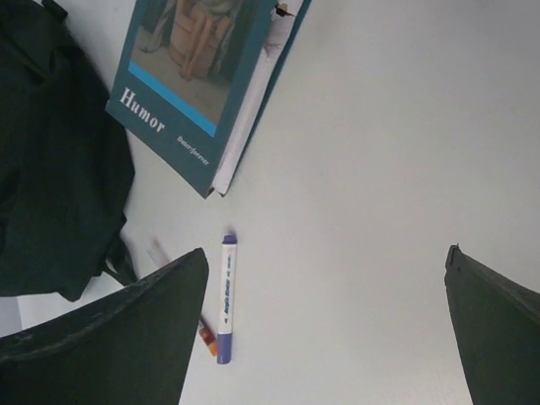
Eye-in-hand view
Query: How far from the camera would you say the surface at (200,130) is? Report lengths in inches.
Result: 15.2 in
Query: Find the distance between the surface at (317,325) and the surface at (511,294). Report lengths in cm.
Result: 25.8 cm
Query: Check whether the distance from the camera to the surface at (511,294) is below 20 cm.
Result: yes
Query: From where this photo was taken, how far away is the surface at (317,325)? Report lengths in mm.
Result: 340 mm
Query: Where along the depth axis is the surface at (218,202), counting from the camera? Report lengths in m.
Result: 0.416 m
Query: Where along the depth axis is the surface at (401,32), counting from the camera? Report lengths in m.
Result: 0.282 m
